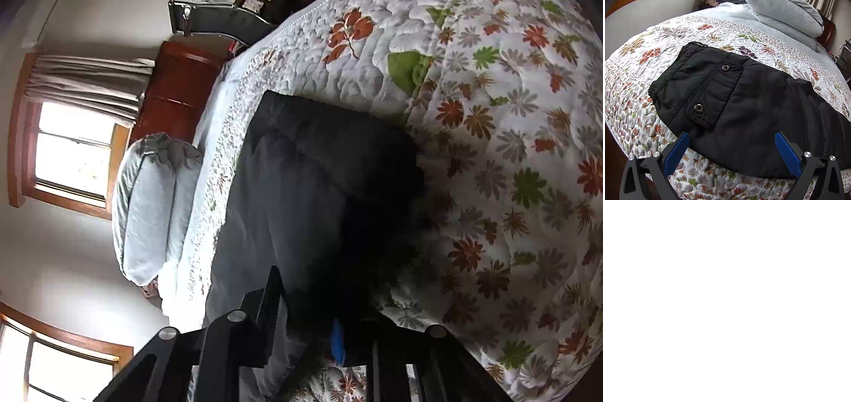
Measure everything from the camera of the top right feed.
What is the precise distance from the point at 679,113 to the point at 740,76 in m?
0.111

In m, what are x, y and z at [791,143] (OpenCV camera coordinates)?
(0.058, 0.039, 0.078)

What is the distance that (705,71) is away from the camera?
0.536 feet

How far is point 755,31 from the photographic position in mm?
515

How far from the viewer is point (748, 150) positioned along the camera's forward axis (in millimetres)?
119

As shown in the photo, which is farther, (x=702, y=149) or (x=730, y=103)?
(x=730, y=103)

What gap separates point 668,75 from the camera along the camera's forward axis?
154 mm

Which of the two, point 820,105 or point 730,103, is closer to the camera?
point 730,103

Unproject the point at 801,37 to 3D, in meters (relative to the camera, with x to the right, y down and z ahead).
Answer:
(0.632, -0.554, 0.616)

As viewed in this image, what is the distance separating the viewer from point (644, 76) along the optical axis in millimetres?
186

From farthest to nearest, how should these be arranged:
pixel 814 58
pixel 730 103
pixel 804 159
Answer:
pixel 814 58 → pixel 730 103 → pixel 804 159

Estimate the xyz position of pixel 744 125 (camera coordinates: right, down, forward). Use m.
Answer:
(0.022, 0.033, 0.134)

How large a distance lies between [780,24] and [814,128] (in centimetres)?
88.4

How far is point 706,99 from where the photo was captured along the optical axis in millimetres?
141

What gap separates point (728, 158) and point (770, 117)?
8.5cm

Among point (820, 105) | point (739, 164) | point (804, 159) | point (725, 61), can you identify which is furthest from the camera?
point (820, 105)

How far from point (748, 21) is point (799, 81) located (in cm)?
72.7

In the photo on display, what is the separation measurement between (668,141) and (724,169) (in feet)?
0.311

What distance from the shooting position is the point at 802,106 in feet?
0.576

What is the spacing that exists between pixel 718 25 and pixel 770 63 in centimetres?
38.0

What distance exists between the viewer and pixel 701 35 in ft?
1.160

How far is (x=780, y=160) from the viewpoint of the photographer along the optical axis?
11.5 cm
